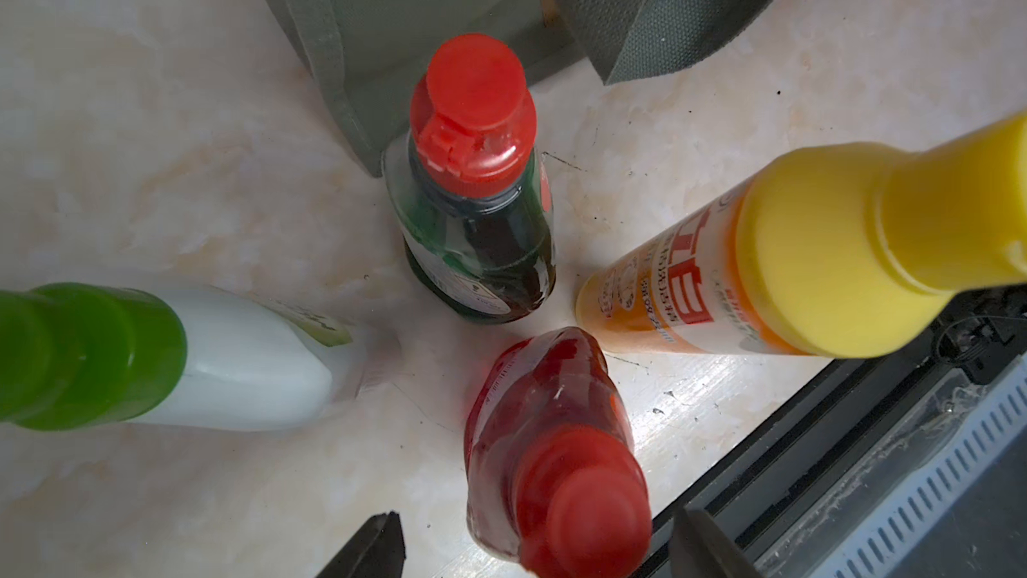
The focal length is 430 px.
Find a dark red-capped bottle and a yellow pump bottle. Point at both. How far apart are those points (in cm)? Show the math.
Dark red-capped bottle: pixel (560, 513), depth: about 8.4 cm
Yellow pump bottle: pixel (831, 255), depth: about 9.7 cm
Gap across the image: about 7.8 cm
Depth gap = 9.7 - 8.4 = 1.3 cm
Total distance = sqrt(gap across the image^2 + depth gap^2) = sqrt(7.8^2 + 1.3^2) = 7.9 cm
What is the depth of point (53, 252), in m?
0.250
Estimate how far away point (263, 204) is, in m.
0.272
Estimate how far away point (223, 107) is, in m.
0.274
